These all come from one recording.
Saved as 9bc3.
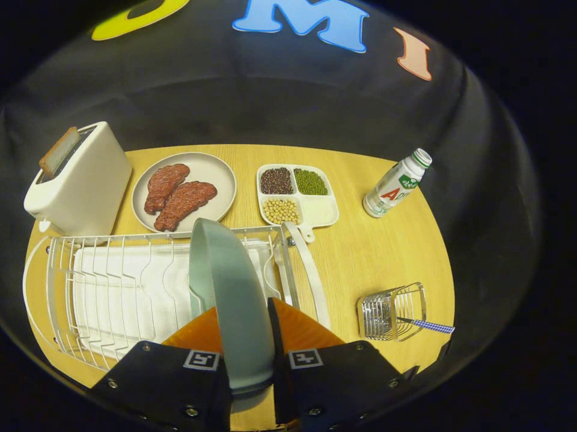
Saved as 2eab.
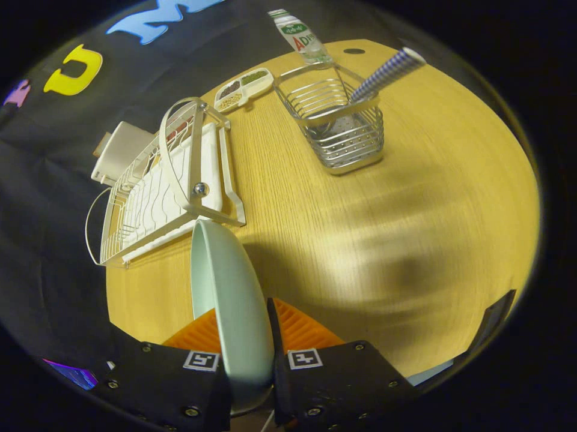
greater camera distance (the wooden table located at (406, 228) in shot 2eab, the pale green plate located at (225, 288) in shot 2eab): the wooden table
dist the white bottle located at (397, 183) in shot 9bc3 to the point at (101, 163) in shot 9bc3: 52.5 cm
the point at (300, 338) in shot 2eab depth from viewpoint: 8.0 cm
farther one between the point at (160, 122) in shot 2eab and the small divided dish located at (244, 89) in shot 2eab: the point at (160, 122) in shot 2eab
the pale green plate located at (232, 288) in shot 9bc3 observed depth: 8.7 cm
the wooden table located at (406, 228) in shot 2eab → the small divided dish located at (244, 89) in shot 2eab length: 43.5 cm
